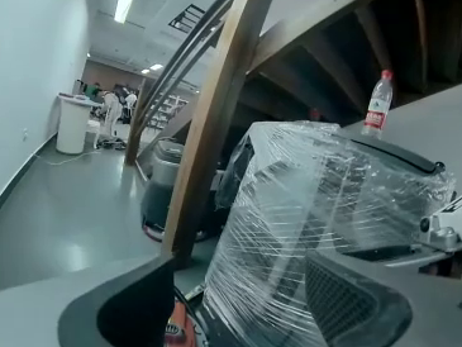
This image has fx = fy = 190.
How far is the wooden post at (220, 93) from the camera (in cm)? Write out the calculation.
Actual span ≈ 18.7 cm
Opposite edges: (202, 88), (237, 99)
Span in the image = √((237 - 202)² + (99 - 88)²) = 37 px
Depth = focal length · actual span / span in the image = 190 · 18.7 / 37 = 96.0 cm
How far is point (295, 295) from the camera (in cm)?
46.1
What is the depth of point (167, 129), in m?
1.67
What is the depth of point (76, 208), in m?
1.24
